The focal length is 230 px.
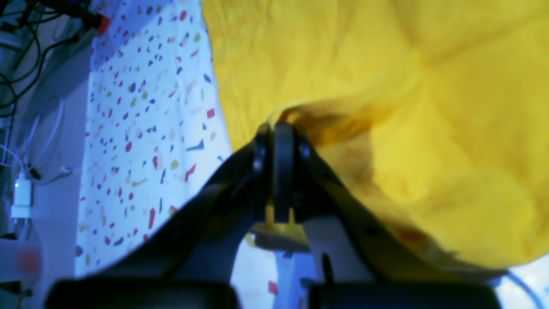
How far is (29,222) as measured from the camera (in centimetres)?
46.6

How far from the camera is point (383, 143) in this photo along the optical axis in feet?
0.450

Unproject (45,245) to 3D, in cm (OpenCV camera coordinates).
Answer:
(-40.3, 15.3, 39.3)

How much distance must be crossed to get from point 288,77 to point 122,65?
319 mm

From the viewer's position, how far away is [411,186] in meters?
0.127

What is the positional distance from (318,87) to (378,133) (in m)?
0.055

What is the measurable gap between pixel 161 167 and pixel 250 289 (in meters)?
0.163

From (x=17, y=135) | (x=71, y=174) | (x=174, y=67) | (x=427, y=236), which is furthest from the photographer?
(x=17, y=135)

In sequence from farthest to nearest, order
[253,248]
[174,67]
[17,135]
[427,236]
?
[17,135]
[174,67]
[253,248]
[427,236]

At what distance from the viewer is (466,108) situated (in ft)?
0.390

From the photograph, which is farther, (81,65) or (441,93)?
(81,65)

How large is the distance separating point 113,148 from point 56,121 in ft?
0.993

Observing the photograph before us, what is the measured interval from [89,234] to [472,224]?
407 mm

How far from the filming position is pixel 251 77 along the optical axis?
203mm

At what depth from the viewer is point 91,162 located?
35.3cm

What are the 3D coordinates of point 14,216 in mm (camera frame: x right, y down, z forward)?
(-526, 118, 451)

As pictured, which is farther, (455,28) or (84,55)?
(84,55)

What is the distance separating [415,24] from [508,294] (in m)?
0.146

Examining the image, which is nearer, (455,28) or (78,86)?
(455,28)

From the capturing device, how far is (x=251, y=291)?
0.163 meters

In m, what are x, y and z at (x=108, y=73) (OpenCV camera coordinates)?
(-0.285, -0.140, 0.387)

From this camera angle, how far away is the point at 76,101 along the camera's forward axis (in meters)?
0.445

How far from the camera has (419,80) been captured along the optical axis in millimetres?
132
